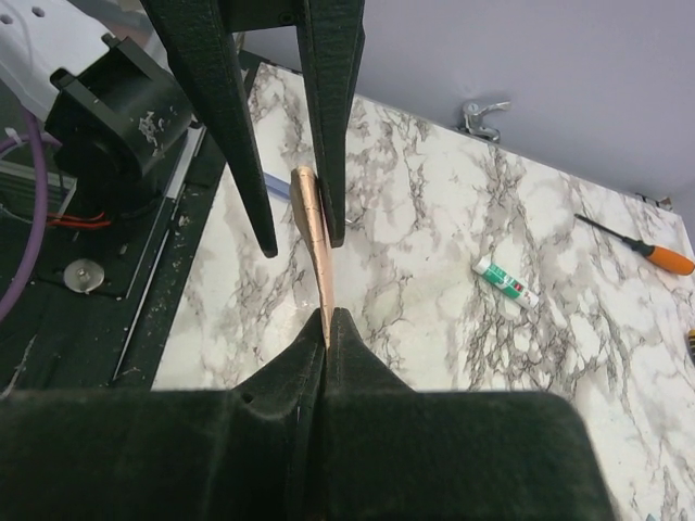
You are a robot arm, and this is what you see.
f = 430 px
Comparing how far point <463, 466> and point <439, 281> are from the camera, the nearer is point <463, 466>.
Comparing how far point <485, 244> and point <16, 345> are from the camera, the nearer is point <16, 345>.
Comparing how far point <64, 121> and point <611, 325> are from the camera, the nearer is point <64, 121>.
